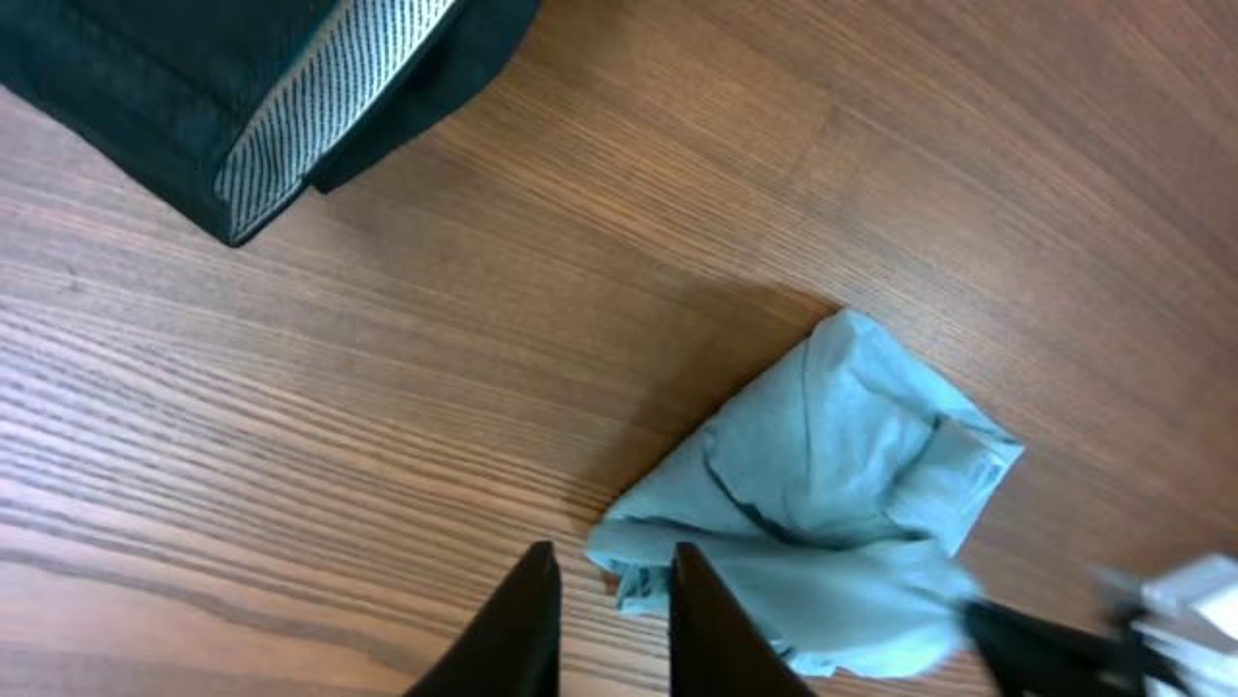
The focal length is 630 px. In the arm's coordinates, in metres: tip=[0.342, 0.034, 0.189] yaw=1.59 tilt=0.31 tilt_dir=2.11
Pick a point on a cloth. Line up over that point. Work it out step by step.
Cloth: pixel (826, 484)
Spot straight below the gripper: (496, 293)
Gap right in the picture ~ 0.151 m
Gap up in the picture ~ -0.092 m
Picture right, in the arm's axes = (cos(yaw), sin(yaw)) = (cos(1.59), sin(1.59)) = (-0.019, 1.000)
Picture up, in the arm's axes = (-sin(yaw), cos(yaw)) = (-1.000, -0.019)
Move = gap right * picture right + gap up * picture up = 0.151 * (-0.019, 1.000) + (-0.092) * (-1.000, -0.019) = (0.089, 0.153) m
Goal = tip + move = (0.342, 0.034) + (0.089, 0.153) = (0.431, 0.187) m
Distance to move = sqrt(0.089**2 + 0.153**2) = 0.177 m
Lined up before the move (within 0.02 m)? 0.177 >= 0.02, so no
